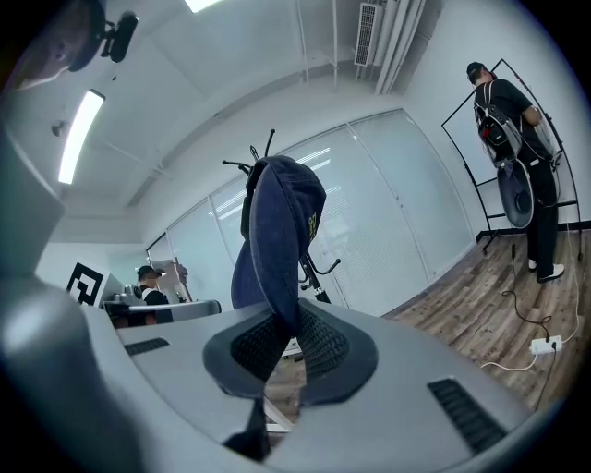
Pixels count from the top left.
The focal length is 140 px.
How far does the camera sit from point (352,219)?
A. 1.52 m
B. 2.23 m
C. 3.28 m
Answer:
A.
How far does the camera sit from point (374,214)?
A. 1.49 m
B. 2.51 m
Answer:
A.
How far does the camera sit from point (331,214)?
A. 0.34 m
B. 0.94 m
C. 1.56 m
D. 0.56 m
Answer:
C.
